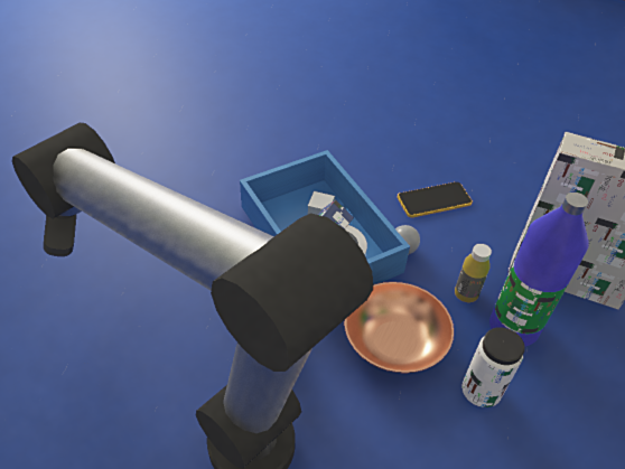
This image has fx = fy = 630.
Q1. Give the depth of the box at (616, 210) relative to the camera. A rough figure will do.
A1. 1027 millimeters

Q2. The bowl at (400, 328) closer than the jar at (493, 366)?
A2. No

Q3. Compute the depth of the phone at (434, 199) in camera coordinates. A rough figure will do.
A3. 1332 millimeters

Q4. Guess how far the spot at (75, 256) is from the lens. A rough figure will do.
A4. 1205 millimeters

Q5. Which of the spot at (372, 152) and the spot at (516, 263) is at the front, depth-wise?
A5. The spot at (516, 263)

